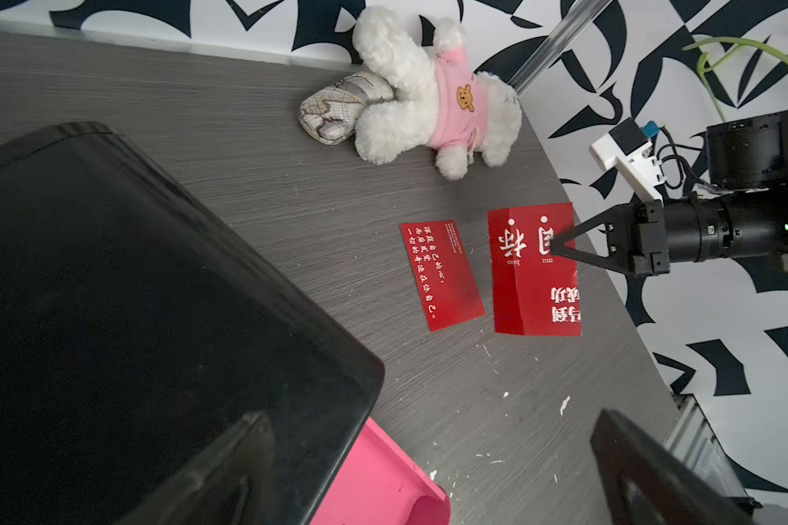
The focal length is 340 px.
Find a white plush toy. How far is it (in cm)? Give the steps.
Position in the image: (453, 110)
Edge pixels: (425, 145), (447, 19)
Apparent span = √((447 − 425)² + (145 − 19)²) = 128 px
Physical span ≈ 18.7 cm
Depth = focal length × physical span ÷ apparent span = 340 × 18.7 ÷ 128 = 49.7 cm
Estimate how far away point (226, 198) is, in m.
0.363
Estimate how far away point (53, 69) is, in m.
0.329
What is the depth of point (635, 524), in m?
0.075
